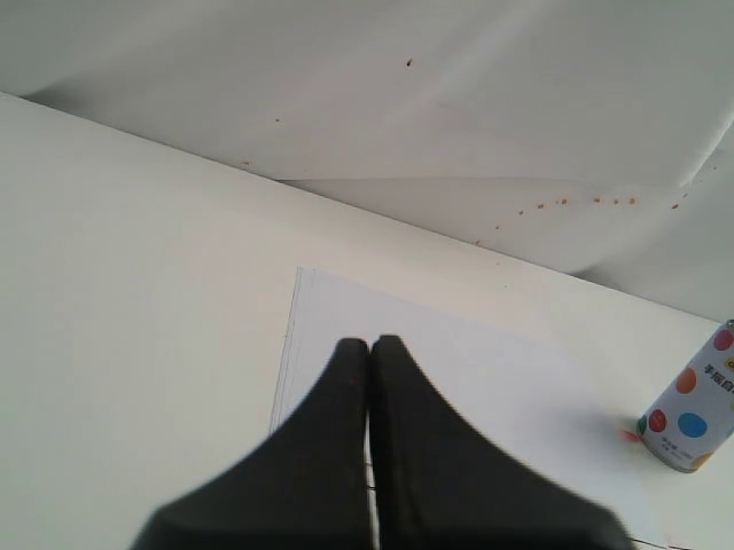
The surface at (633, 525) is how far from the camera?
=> I'd estimate 0.431 m.
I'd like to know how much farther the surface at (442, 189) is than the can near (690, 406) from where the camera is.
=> Just about 0.222 m.
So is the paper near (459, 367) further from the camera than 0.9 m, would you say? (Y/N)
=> N.
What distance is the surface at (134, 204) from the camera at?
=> Approximately 0.528 m.
